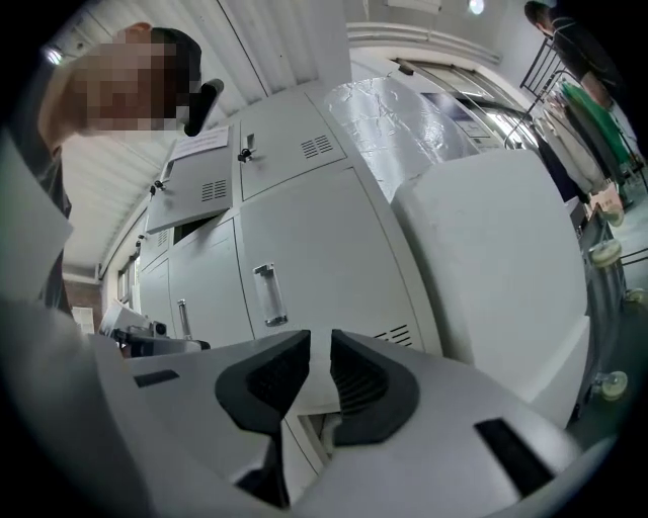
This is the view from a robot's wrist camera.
1. Locate a metal handle with one point.
[269, 293]
